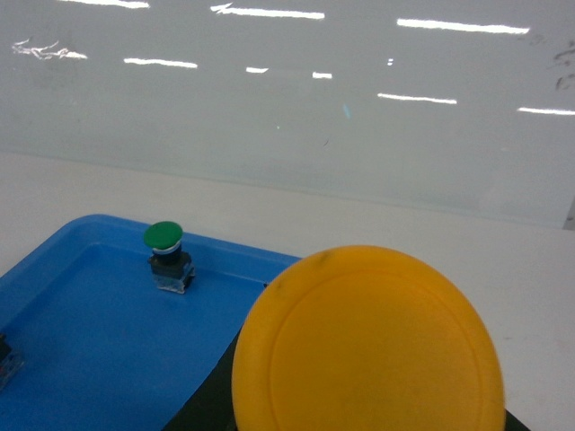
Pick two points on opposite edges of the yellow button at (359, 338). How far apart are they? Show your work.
Actual span ~ 4.7 cm
Edges: (239, 338), (489, 338)
Span in the image = 489 - 239 = 250 px
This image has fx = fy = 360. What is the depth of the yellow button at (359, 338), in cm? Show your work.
Distance = focal length * actual span / span in the image = 360 * 4.7 / 250 = 6.8 cm
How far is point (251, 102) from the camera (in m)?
0.531
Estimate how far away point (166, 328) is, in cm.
35.6
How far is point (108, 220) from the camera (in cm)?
43.9
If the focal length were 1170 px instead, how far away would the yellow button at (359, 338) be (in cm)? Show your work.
Distance = focal length * actual span / span in the image = 1170 * 4.7 / 250 = 22.0 cm
